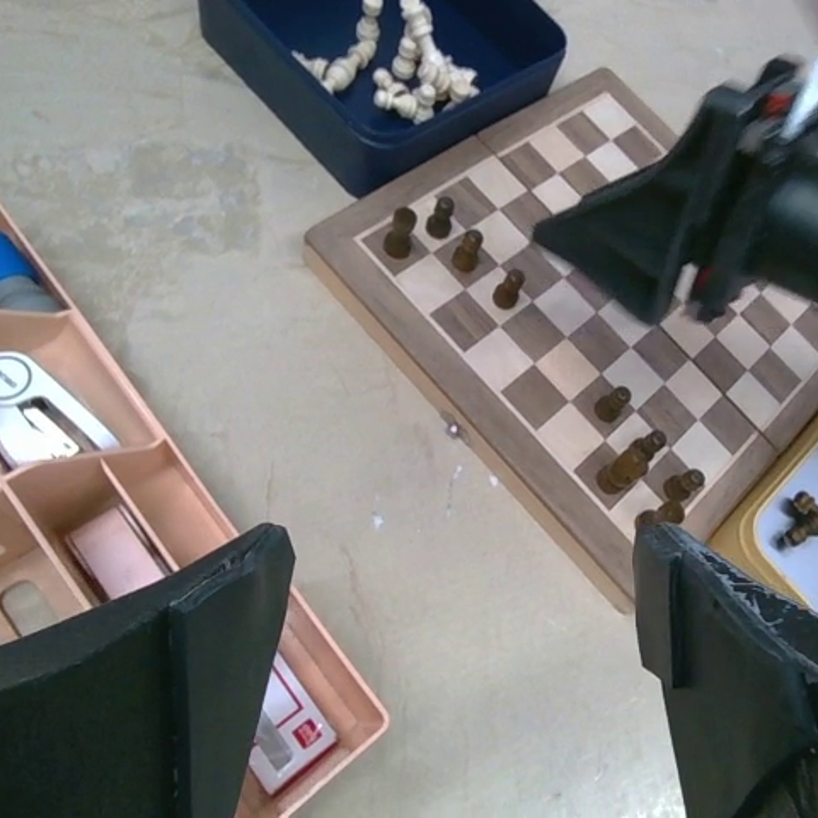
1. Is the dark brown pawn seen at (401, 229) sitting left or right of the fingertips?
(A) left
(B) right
(A)
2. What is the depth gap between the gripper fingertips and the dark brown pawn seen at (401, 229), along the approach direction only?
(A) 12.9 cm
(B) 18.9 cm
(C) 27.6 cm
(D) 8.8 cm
(C)
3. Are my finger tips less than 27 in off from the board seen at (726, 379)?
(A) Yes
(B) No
(A)
